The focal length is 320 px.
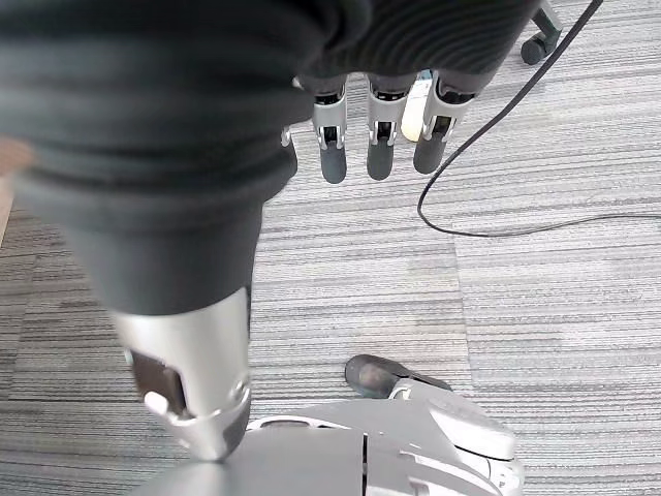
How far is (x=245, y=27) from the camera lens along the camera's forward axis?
4.3cm

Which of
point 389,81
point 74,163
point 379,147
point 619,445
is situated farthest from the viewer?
point 619,445

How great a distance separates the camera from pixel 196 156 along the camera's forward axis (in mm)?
47

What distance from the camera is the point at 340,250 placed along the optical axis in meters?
0.58

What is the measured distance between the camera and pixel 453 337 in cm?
52.3

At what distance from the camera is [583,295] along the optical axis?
512mm

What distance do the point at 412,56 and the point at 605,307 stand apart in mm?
612

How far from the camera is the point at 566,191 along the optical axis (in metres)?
0.55

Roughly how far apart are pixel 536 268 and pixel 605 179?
195 mm

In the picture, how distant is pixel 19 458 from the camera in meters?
0.59

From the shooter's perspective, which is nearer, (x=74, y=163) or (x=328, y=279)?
(x=74, y=163)

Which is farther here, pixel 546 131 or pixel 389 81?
pixel 546 131

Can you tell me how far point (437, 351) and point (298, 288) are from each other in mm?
249

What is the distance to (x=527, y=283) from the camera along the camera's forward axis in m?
0.53

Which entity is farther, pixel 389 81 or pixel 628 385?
pixel 628 385

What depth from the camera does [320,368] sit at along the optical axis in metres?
0.54

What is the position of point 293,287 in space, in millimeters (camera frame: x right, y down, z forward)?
(-37, 41, 577)

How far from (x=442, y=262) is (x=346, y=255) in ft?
0.53

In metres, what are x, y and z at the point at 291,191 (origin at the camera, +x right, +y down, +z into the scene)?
(-0.044, -0.141, 0.629)

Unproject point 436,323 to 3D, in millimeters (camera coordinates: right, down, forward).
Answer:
(197, 96, 531)

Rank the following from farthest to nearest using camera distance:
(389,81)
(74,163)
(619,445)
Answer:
1. (619,445)
2. (389,81)
3. (74,163)

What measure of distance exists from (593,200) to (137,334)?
2.284 ft

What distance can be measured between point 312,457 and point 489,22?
127mm
